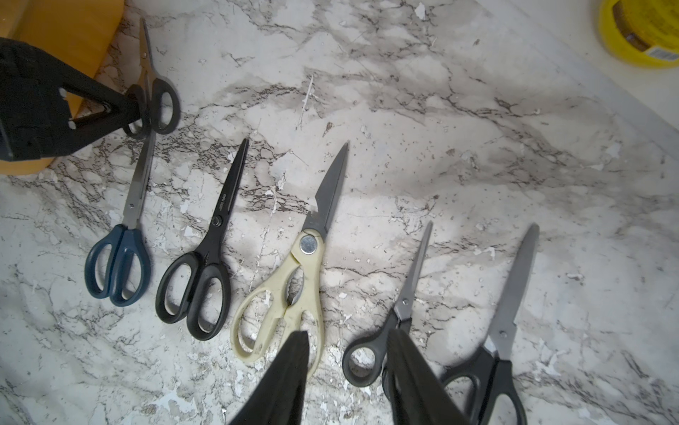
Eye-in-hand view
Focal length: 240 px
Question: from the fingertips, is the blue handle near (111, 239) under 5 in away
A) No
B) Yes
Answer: A

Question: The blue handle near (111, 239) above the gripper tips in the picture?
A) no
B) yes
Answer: B

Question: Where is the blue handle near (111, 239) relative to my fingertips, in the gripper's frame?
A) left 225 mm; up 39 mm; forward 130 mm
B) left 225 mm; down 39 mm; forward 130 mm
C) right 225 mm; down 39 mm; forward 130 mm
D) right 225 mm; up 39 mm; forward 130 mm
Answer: B

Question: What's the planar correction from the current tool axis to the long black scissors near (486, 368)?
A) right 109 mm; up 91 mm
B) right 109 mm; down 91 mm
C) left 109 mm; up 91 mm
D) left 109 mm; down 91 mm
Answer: B

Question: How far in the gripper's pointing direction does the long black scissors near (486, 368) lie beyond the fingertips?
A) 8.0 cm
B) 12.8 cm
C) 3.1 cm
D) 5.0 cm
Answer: D

